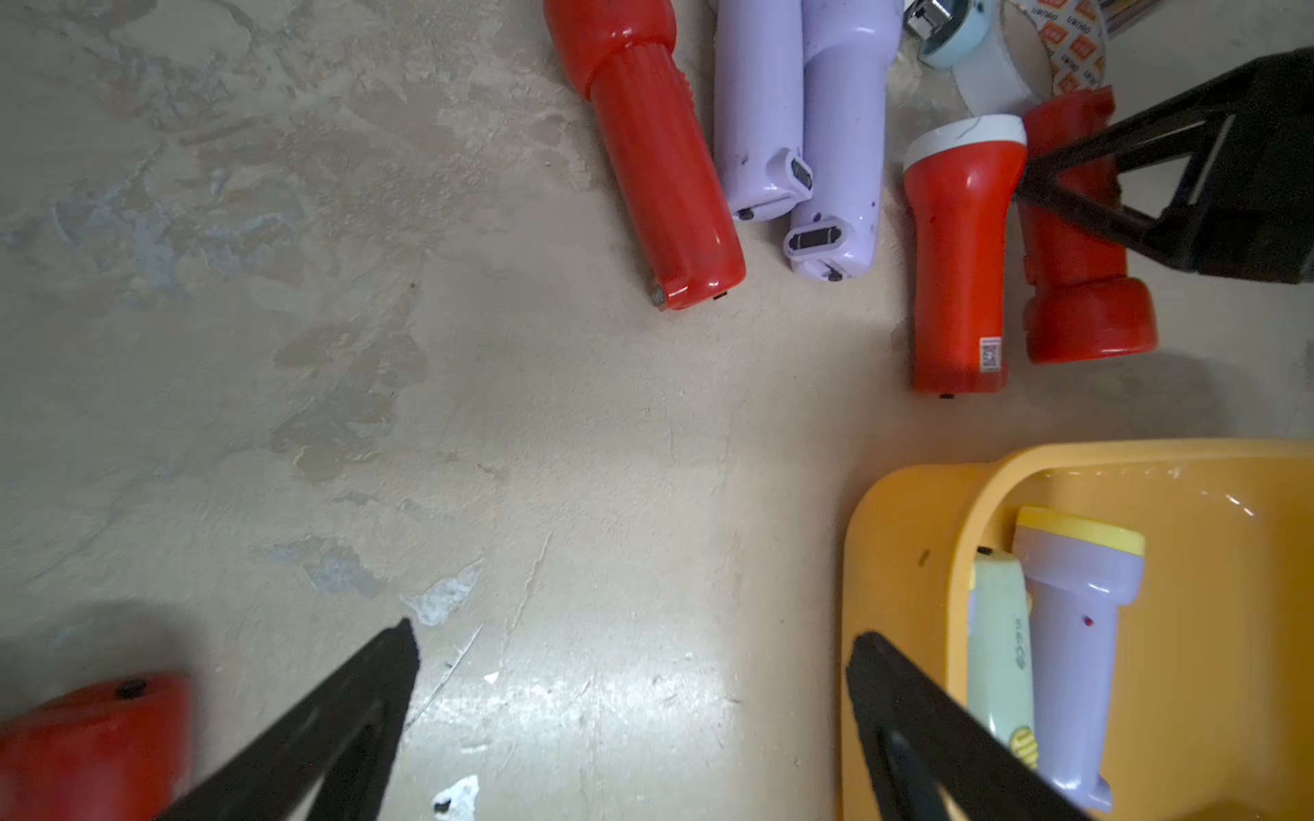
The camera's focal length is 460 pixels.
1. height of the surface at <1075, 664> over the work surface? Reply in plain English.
Its height is 1.5 inches.
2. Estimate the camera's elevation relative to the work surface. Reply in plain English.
It's 7.4 inches up.
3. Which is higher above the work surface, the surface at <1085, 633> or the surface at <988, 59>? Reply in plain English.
The surface at <1085, 633> is higher.
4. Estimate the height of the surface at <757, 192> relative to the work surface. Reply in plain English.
Its height is 1.1 inches.
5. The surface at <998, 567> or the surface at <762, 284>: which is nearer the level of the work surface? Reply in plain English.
It's the surface at <762, 284>.
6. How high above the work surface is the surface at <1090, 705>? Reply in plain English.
It's 1.5 inches up.
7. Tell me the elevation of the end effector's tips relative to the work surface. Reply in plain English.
The drop is 3.7 inches.
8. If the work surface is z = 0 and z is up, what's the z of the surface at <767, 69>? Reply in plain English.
It's 1.1 inches up.
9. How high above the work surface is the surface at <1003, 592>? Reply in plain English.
It's 1.5 inches up.
